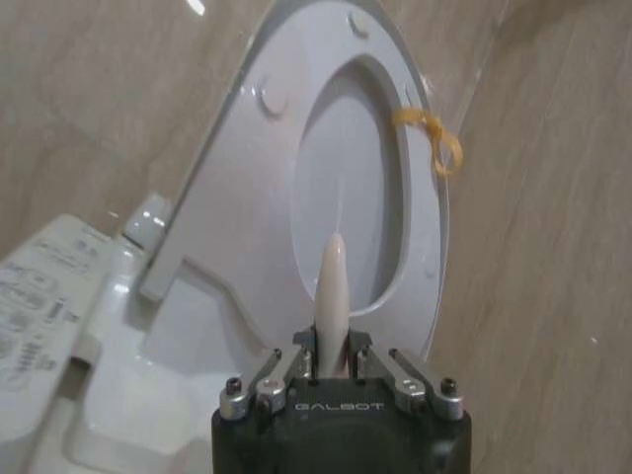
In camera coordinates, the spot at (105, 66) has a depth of 53.3 centimeters.
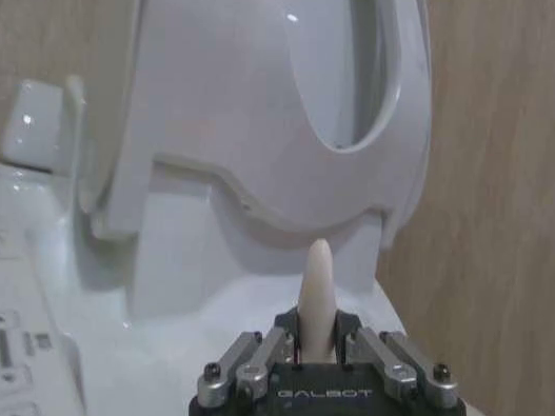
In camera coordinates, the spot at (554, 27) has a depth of 58.1 centimeters.
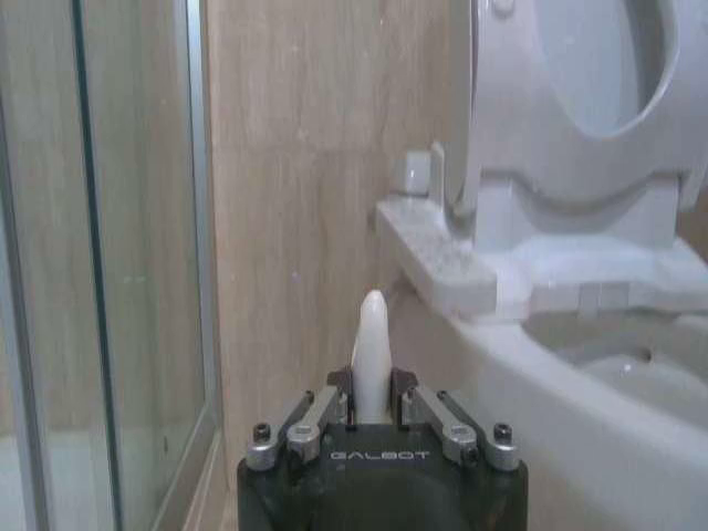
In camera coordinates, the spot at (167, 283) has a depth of 61.9 centimeters.
